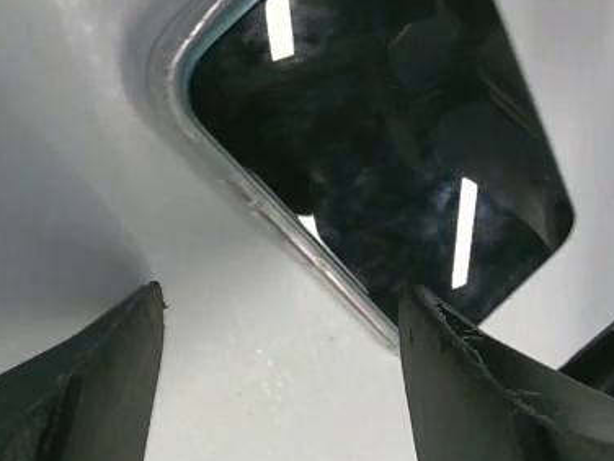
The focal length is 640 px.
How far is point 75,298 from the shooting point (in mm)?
139

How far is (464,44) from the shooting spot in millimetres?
155

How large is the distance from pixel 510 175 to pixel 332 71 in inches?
3.05

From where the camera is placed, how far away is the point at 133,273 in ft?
0.478

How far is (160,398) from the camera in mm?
165

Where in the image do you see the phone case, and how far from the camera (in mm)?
(186,40), 126 mm

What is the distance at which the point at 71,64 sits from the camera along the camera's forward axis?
0.390ft

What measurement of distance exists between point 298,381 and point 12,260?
0.097 m

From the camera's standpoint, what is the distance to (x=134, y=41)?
12.4 cm

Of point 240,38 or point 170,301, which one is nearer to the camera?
point 240,38

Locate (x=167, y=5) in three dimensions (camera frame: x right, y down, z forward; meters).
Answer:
(-0.028, -0.045, 0.126)

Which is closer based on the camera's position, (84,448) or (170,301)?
(84,448)

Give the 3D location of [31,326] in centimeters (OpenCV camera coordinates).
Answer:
(-5.9, 2.1, 13.5)

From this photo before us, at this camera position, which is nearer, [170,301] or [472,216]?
[170,301]

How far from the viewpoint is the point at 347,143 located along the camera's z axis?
14.8 cm

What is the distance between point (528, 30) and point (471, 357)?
0.428 feet

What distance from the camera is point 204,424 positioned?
0.179m

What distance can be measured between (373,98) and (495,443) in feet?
0.283
